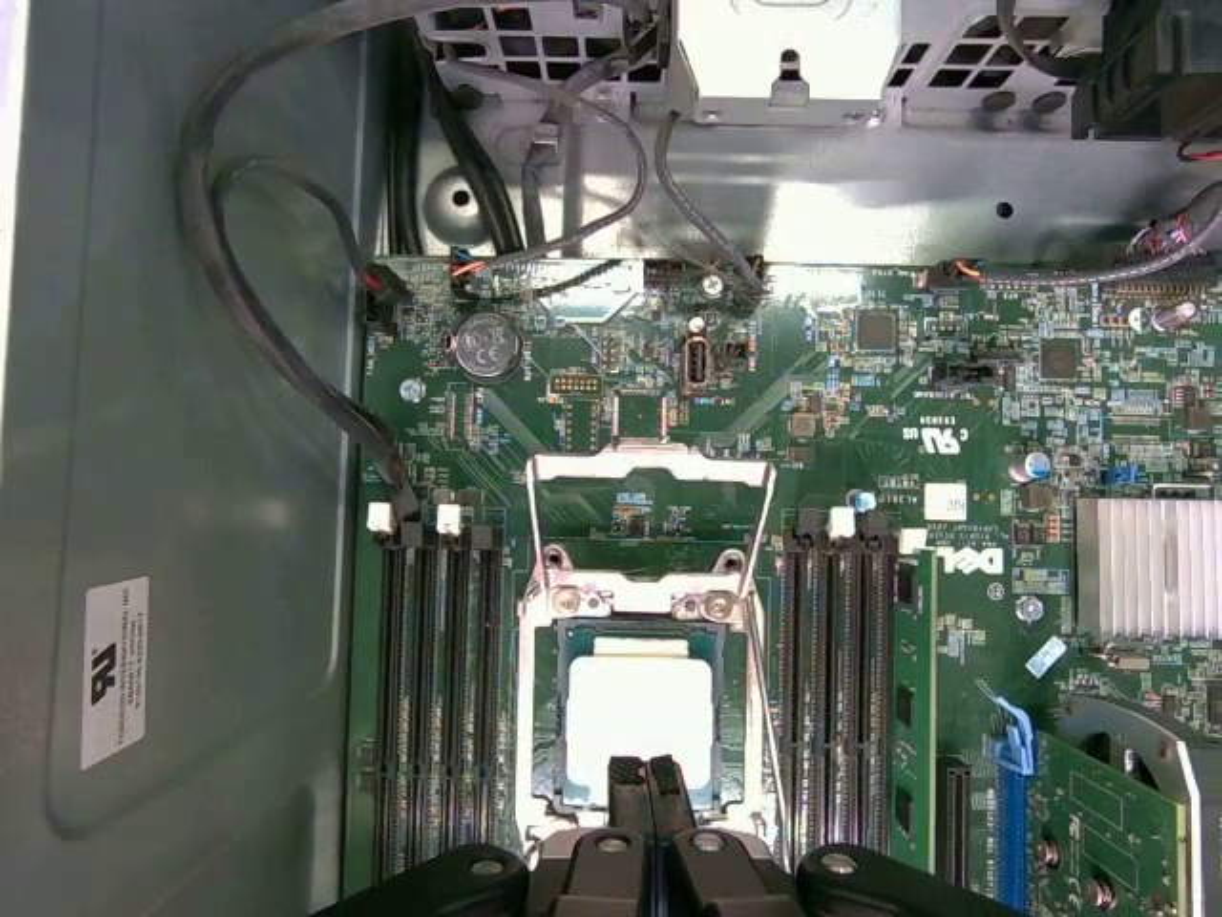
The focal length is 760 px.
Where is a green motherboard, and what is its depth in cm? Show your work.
Location: (927, 425)
Opposite edges: (354, 579), (1078, 591)
Apparent span = √((1078 − 354)² + (591 − 579)²) = 724 px
Actual span ≈ 22.5 cm
Distance from the camera = focal length × actual span / apparent span = 760 × 22.5 / 724 = 23.6 cm
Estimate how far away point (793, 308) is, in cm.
23.8
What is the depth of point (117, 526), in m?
0.129
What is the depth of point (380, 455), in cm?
19.6
